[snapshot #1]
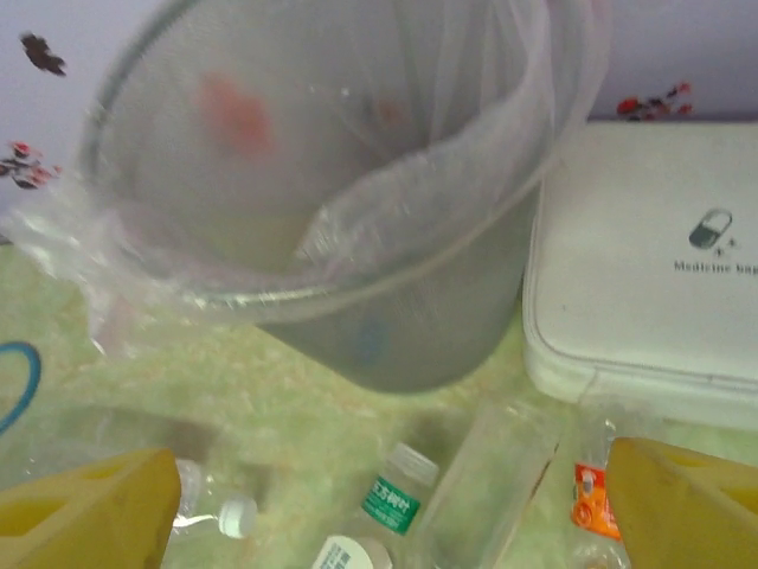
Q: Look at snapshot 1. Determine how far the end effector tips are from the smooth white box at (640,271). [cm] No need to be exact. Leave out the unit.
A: 31
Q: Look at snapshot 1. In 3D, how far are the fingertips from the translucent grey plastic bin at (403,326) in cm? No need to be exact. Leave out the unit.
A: 15
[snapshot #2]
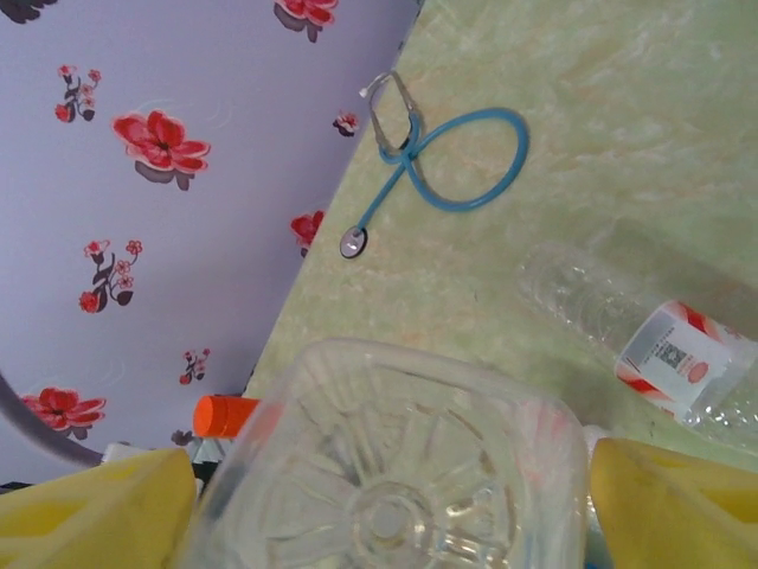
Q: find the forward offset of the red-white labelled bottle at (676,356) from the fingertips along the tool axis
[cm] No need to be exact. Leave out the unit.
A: 16
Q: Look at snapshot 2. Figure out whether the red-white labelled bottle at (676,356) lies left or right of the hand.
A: right
